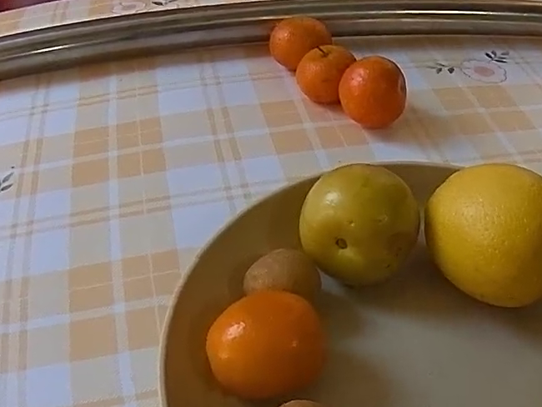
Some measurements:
Q1. If the camera were centred on the orange at (x=269, y=344) and should pan to centre the yellow fruit at (x=501, y=234), which pan direction would be an error, left or right?
A1. left

Q2. If the orange at (x=269, y=344) and the yellow fruit at (x=501, y=234) were accidentally swapped, on which side of the yellow fruit at (x=501, y=234) would the orange at (x=269, y=344) then be, left or right?
A2. right

Q3. Suppose the robot wants the beige plate at (x=422, y=359) to leave its view as fast as possible. Should it rotate the camera right or left?
A3. left

